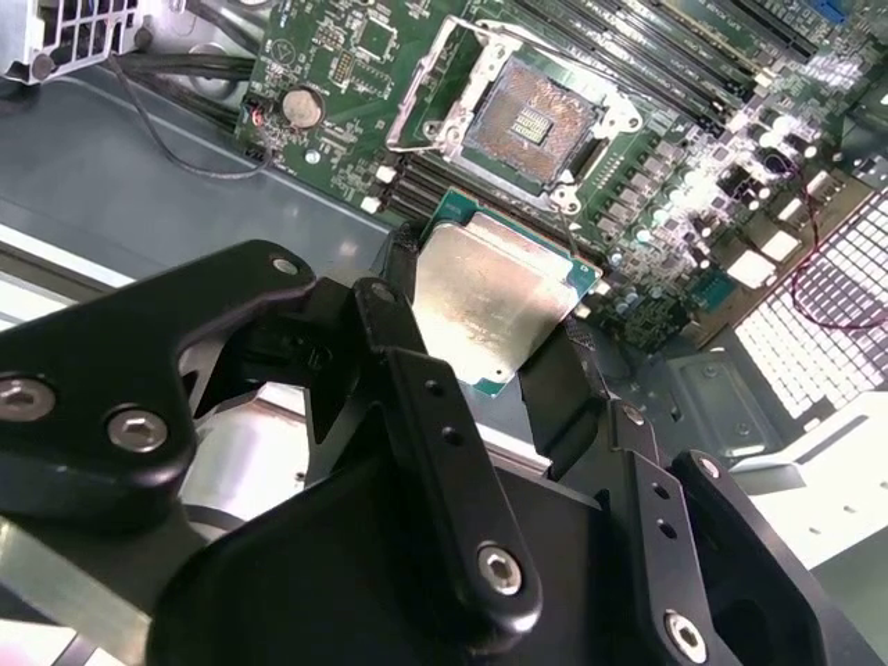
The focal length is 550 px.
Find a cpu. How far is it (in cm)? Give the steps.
Position in the image: (494, 297)
Endpoints: (416, 259), (548, 335)
Size in the image = √((548 - 416)² + (335 - 259)²) = 152 px
Real size ≈ 4.2 cm
Depth = focal length · real size / size in the image = 550 · 4.2 / 152 = 15.2 cm
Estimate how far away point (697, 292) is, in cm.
35.3
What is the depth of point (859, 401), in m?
0.23
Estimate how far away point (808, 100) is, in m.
0.29
